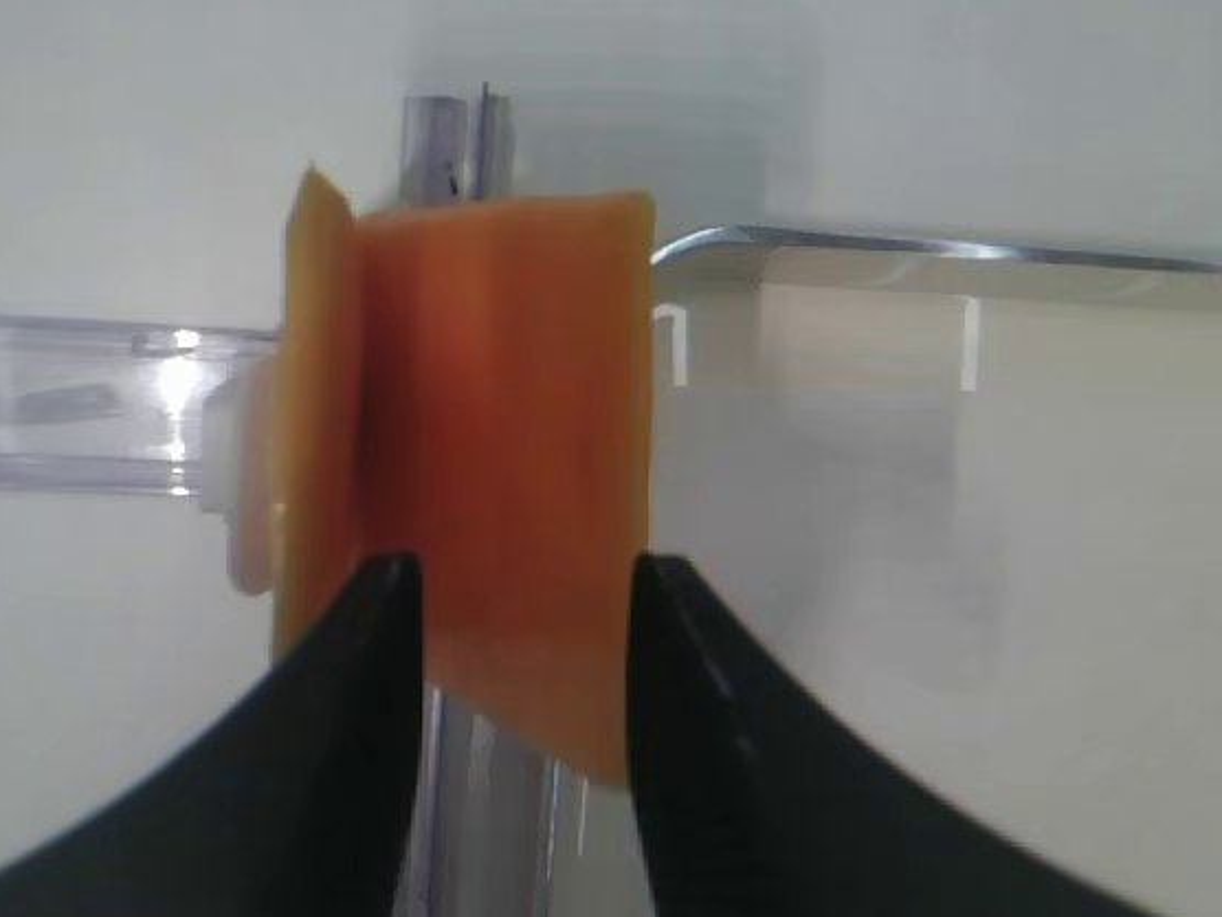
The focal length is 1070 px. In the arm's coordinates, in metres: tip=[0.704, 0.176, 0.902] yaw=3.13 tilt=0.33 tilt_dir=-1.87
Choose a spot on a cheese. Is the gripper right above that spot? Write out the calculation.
Cheese: at (515, 443)
Going straight down, the gripper lands at: (498, 518)
Offset right in the image ~ 0.003 m
Offset up in the image ~ 0.012 m
Image right, in the arm's axes = (cos(yaw), sin(yaw)) = (cos(3.13), sin(3.13)) = (-1.000, 0.012)
Image up, in the arm's axes = (-sin(yaw), cos(yaw)) = (-0.012, -1.000)
Move = offset right * image right + offset up * image up = 0.003 * (-1.000, 0.012) + 0.012 * (-0.012, -1.000) = (-0.003, -0.012) m
Goal = tip + move = (0.704, 0.176) + (-0.003, -0.012) = (0.701, 0.164) m
Distance to move = sqrt((-0.003)**2 + (-0.012)**2) = 0.012 m
Lined up (within 0.02 m)? 0.012 < 0.02, so yes
